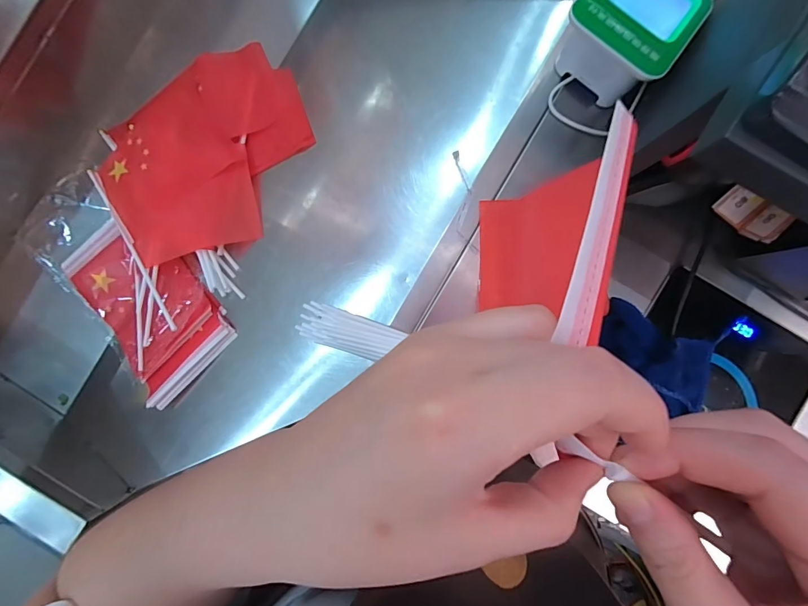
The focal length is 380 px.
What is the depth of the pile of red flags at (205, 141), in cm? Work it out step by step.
Edges: (109, 202), (300, 96)
Physical span ≈ 30.0 cm
Span in the image = √((300 - 109)² + (202 - 96)²) = 218 px
Distance = focal length × physical span / span in the image = 380 × 30.0 / 218 = 52.3 cm
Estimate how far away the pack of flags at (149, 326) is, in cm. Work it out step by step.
Edges: (105, 222), (199, 376)
Physical span ≈ 24.5 cm
Span in the image = √((199 - 105)² + (376 - 222)²) = 180 px
Distance = focal length × physical span / span in the image = 380 × 24.5 / 180 = 51.7 cm
